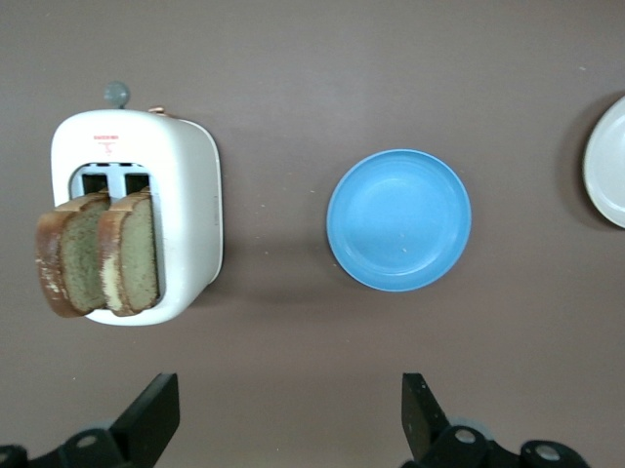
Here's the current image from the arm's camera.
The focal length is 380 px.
the bread slice at (65, 236) forward distance from tips along the approach axis (centimetres) = 15.6
fingertips to the blue plate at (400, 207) along approach axis (centimetres) = 37.7
the blue plate lateral displacement relative to the gripper (centimetres) = 12.9 right
the bread slice at (65, 236) sideways distance from gripper (centimetres) = 20.0 left
